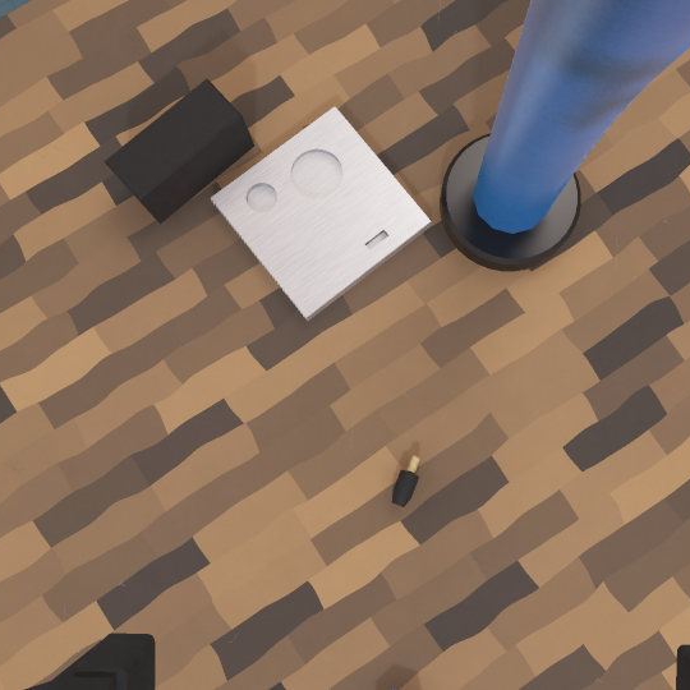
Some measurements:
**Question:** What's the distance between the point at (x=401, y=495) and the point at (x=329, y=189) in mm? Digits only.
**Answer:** 201

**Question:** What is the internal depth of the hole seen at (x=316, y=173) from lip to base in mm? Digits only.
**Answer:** 4

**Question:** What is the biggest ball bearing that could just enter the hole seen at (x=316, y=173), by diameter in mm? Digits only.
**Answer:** 34

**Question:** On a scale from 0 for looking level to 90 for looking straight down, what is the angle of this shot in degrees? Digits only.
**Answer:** 80

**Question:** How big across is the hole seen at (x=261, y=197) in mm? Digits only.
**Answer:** 20

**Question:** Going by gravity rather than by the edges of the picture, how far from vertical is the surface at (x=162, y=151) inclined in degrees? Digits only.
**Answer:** 90

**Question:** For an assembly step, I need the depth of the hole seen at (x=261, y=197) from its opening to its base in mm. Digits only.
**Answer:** 5

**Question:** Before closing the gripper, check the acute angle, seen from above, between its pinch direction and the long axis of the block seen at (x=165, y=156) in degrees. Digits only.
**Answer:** 43

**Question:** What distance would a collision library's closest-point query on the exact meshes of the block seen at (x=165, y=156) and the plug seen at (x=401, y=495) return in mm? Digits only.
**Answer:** 220

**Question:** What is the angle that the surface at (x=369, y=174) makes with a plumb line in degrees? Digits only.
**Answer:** 90

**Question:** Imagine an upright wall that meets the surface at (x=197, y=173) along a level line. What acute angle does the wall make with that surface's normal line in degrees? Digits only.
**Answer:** 90

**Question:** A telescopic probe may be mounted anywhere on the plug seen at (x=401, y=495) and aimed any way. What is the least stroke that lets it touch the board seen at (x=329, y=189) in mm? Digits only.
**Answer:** 108

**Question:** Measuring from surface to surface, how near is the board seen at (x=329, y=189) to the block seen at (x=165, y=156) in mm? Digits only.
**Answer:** 11

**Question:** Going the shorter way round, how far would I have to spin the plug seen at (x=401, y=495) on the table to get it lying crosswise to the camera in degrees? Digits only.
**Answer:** 68

